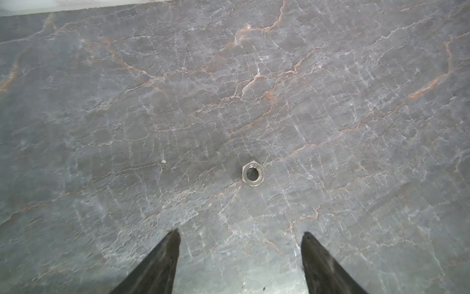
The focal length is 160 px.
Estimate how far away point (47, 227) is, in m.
0.16
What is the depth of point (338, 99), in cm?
20.7
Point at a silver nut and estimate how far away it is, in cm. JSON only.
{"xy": [253, 170], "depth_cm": 18.1}
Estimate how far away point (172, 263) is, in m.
0.09
